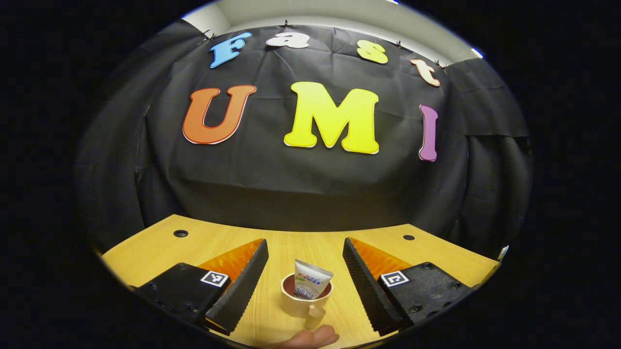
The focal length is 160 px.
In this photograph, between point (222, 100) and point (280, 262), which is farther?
point (222, 100)

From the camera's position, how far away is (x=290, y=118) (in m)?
0.48

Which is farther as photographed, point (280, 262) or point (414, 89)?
point (414, 89)

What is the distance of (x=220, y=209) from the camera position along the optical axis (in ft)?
1.52

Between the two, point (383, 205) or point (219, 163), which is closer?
point (219, 163)

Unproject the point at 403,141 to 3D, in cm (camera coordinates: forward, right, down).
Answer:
(51.0, 37.4, -16.0)

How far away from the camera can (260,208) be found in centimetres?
48.3

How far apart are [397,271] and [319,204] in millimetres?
445

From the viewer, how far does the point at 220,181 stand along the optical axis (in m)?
0.45

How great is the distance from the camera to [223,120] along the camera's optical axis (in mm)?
447

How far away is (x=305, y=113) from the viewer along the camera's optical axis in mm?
483

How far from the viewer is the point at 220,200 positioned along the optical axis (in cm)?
46.0

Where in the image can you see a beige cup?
[298, 304]

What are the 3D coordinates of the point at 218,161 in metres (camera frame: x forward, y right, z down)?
(0.449, -0.296, -0.061)

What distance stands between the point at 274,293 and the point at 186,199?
1.567ft

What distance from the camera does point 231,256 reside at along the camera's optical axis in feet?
0.33

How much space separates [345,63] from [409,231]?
85.9cm

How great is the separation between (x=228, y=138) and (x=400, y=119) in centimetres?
64.9

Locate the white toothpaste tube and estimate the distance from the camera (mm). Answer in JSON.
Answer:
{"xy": [312, 284], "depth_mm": 133}
